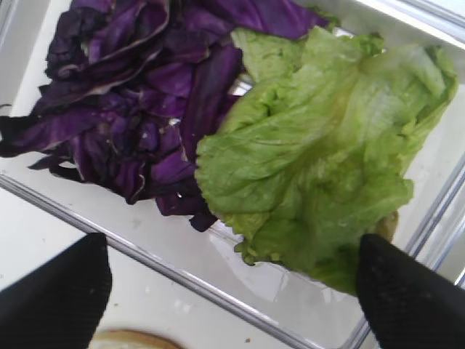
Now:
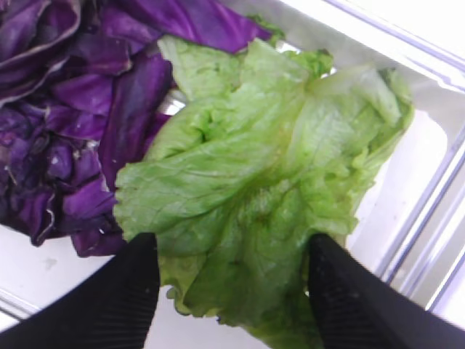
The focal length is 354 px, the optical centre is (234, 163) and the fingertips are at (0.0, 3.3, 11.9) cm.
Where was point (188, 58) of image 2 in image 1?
[256, 46]
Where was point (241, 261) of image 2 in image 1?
[300, 218]
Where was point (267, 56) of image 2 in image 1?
[325, 40]
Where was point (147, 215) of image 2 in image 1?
[222, 178]
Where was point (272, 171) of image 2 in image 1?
[329, 139]
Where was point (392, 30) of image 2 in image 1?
[437, 11]
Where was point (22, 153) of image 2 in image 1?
[122, 128]
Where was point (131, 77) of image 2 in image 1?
[208, 64]
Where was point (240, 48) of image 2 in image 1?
[301, 35]
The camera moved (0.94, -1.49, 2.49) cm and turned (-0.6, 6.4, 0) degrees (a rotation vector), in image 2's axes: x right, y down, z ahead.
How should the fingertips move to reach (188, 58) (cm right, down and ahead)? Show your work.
Match in image 1: (256, 46)
Lens distortion: small
With the camera's turn undone = (256, 46) rotated by (0.6, -6.4, 0) degrees = (216, 42)
Shift in x = 216 - 188 = 28 px
Pixels from centre = 216 - 234 = -18 px
Depth = (focal length * move right - pixels from centre * move ahead) / shift = (354 * 0.94 - (-18) * 2.49) / 28 = (332.76 - (-44.82)) / 28 = 377.58 / 28 = 13.5 cm
Right of the camera = (x - centre x) * depth / focal length = (188 - 234) * 13.5 / 354 = -1.8 cm
Down from the camera = (y - centre y) * depth / focal length = (58 - 163) * 13.5 / 354 = -4.0 cm
Offset = (right, down, depth) - fingertips = (-1.8, -4.0, 13.5) - (0.0, 3.3, 11.9) = (-1.8, -7.3, 1.6) cm
Between the fingers? no
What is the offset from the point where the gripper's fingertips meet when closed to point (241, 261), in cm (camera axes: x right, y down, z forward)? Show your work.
Match in image 1: (300, 218)
Lens distortion: small
With the camera's turn undone = (300, 218) rotated by (0.6, -6.4, 0) degrees = (260, 213)
Shift in y = 213 - 261 = -48 px
Pixels from centre = 213 - 163 = 50 px
Depth = (focal length * move down - pixels from centre * move ahead) / shift = (354 * (-1.49) - 50 * 2.49) / (-48) = (-527.46 - 124.5) / (-48) = -651.96 / (-48) = 13.6 cm
Right of the camera = (x - centre x) * depth / focal length = (241 - 234) * 13.6 / 354 = 0.3 cm
Down from the camera = (y - centre y) * depth / focal length = (261 - 163) * 13.6 / 354 = 3.8 cm
Offset = (right, down, depth) - fingertips = (0.3, 3.8, 13.6) - (0.0, 3.3, 11.9) = (0.3, 0.5, 1.7) cm
Between the fingers? maybe
